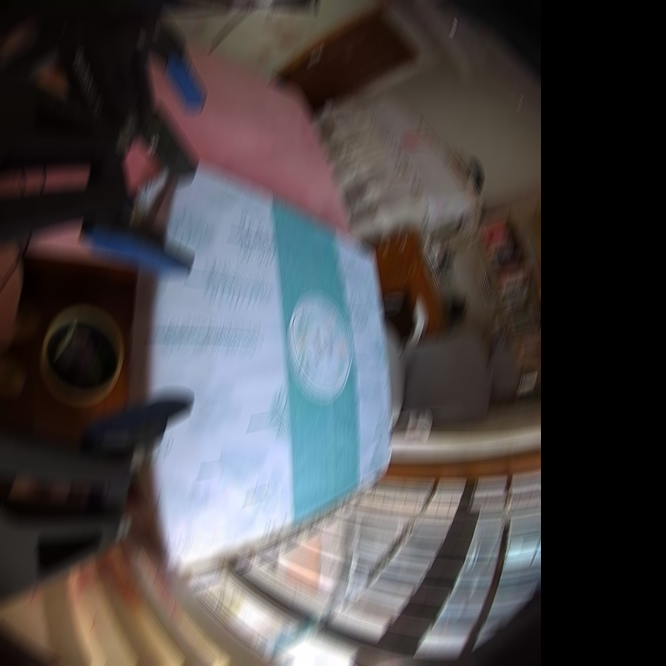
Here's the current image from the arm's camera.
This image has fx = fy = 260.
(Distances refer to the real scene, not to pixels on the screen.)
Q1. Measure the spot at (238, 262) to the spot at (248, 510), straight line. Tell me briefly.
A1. Approximately 39.4 cm.

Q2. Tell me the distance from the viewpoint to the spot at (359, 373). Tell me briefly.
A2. About 56.9 cm from the camera.

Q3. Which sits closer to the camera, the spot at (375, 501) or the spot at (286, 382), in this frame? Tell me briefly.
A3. The spot at (286, 382), I think.

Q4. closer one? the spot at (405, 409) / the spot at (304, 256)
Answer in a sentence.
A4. The spot at (304, 256) sits closer.

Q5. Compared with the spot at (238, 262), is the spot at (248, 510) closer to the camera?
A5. yep

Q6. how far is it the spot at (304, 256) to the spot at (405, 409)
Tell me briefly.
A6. Somewhere around 103.4 cm.

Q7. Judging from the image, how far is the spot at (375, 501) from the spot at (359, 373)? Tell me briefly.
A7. Approximately 86.9 cm.

